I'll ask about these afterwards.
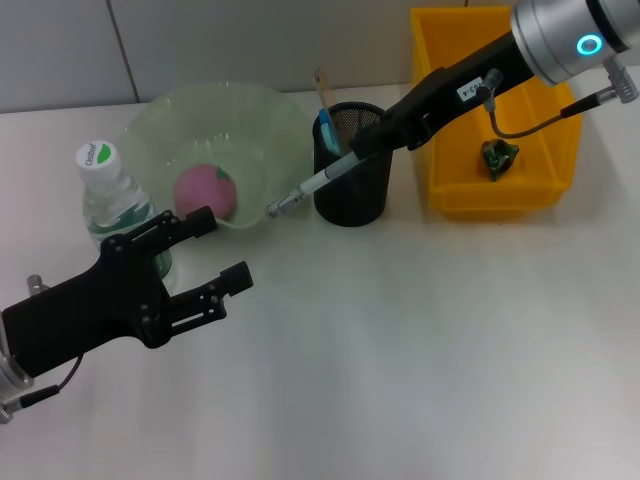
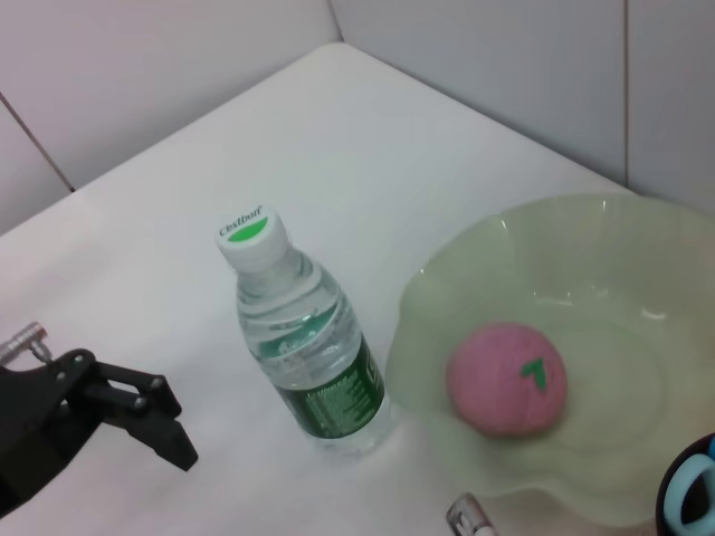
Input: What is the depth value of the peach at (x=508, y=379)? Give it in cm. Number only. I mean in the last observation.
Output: 36.6
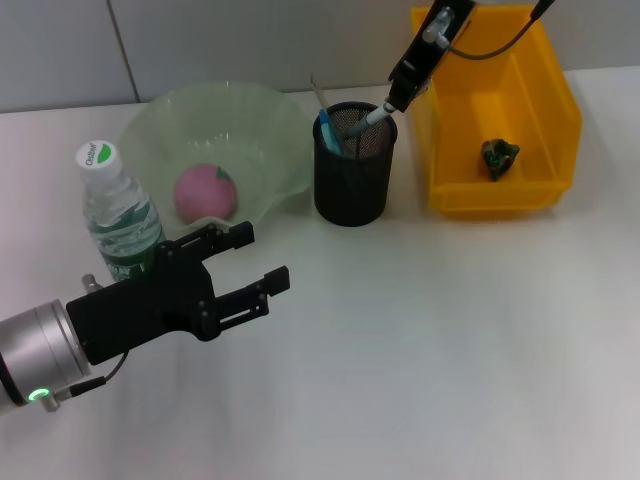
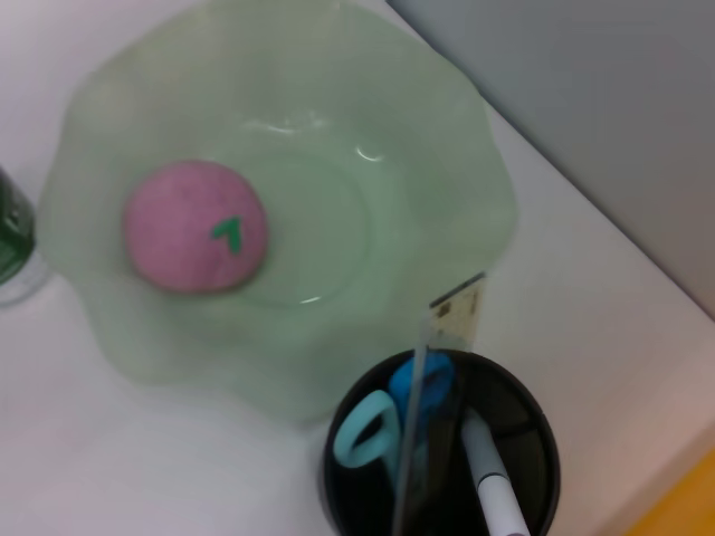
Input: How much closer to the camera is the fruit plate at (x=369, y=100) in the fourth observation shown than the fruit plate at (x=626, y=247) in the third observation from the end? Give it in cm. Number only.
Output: 5.9
